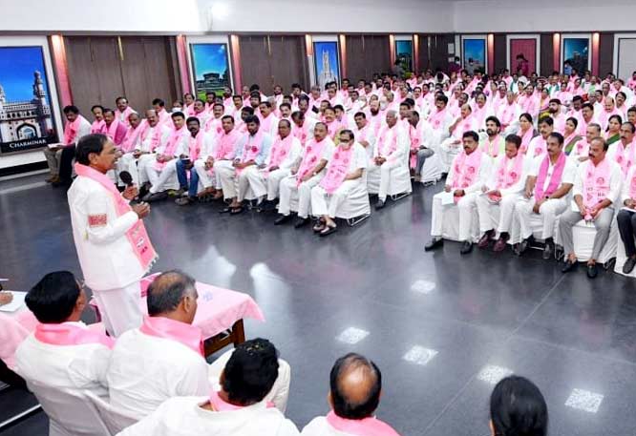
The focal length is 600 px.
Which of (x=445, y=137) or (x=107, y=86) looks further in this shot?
(x=107, y=86)

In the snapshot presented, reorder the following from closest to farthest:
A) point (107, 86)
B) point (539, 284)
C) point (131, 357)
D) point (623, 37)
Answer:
point (131, 357), point (539, 284), point (107, 86), point (623, 37)

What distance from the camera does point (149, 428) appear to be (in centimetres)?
200

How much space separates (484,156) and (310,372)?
335cm

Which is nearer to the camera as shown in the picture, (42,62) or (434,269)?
(434,269)

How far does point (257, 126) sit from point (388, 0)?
1249cm

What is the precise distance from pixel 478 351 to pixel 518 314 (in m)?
0.72

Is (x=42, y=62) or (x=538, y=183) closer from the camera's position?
(x=538, y=183)

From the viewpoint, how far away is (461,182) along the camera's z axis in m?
6.40

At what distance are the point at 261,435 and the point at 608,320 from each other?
345 centimetres

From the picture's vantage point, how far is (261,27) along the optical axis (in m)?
15.1

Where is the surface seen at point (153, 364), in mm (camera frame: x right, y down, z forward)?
(-636, 568, 2329)

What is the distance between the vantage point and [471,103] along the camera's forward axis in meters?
11.4

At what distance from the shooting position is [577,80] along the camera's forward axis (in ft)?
49.7

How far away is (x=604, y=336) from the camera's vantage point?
13.8 ft

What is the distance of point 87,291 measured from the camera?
5.58m

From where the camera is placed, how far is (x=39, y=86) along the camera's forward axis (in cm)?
1135

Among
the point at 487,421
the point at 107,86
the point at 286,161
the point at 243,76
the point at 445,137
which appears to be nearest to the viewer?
the point at 487,421

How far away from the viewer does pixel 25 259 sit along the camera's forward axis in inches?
260

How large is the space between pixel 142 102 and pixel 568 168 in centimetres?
1015

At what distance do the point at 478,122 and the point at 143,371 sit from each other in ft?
30.2

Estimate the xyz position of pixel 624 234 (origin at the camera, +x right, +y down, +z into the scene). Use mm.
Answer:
(2621, 139, 5160)

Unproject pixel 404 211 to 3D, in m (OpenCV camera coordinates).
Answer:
(1.08, -0.08, 7.57)
